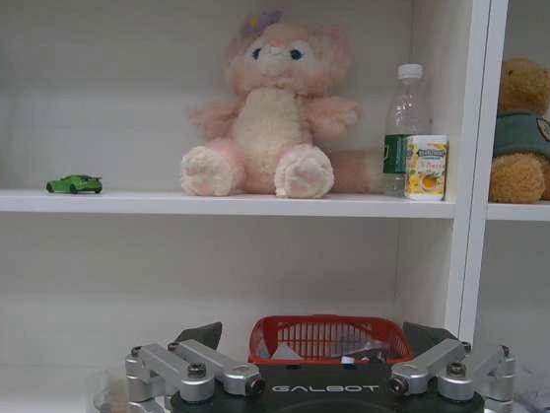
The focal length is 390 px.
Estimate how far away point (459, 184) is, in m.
0.45
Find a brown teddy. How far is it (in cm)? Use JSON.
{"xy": [545, 124], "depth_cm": 56.3}
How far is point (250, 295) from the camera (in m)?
0.73
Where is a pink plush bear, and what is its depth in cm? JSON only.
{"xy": [270, 108], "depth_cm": 54.7}
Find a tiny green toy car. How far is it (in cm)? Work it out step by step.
Location: (73, 182)
Opposite edges: (45, 184), (102, 184)
Apparent size = 102 - 45 = 57 px
True size: about 8.1 cm
Distance = focal length * true size / apparent size = 390 * 8.1 / 57 = 55.4 cm
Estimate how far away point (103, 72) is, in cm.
65.9
